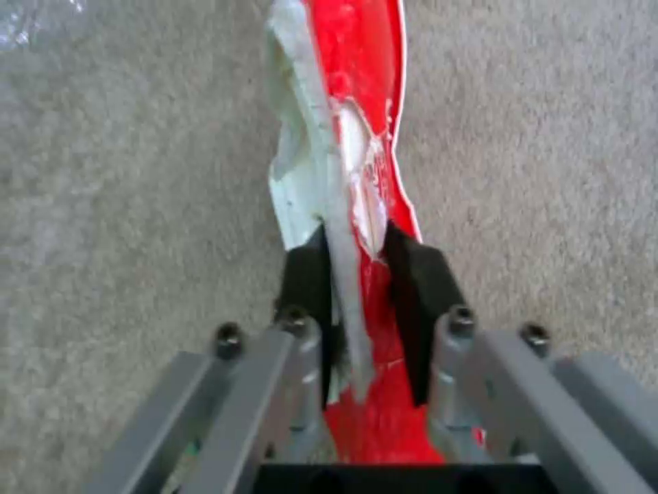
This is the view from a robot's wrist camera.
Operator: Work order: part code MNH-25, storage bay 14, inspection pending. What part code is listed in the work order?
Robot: MNH-25
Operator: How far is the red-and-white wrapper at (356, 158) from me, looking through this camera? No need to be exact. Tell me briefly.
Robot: Close to 116 mm.
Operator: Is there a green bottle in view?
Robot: No, there is no green bottle in view.
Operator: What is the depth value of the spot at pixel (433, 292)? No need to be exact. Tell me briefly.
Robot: About 92 mm.
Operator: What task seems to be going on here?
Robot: The gripper seems to be picking up a piece of discarded packaging.
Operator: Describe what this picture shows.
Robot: A gripper with grey arms and black fingertips holds a crumpled, glossy red and white piece of packaging above a rough grey-beige surface.
